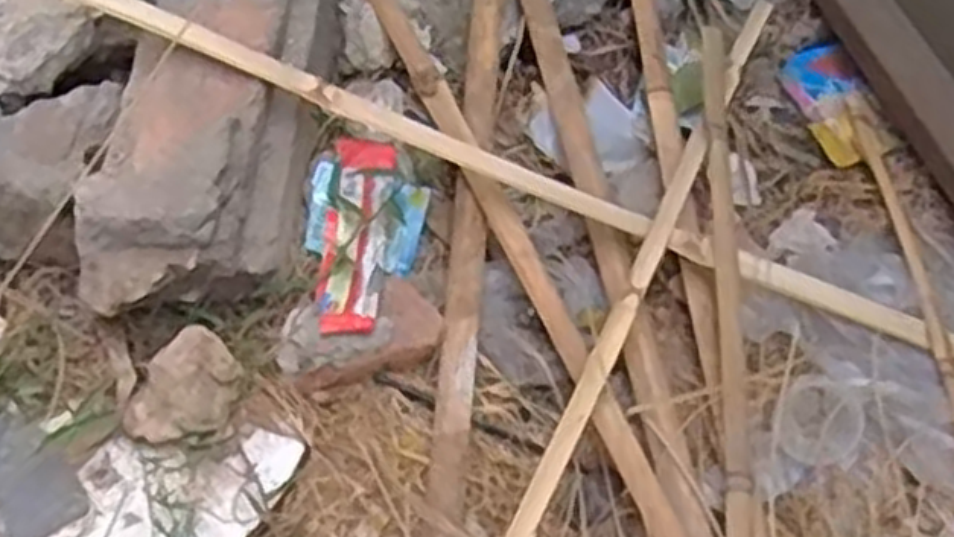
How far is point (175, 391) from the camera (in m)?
0.832
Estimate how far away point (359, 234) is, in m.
0.925
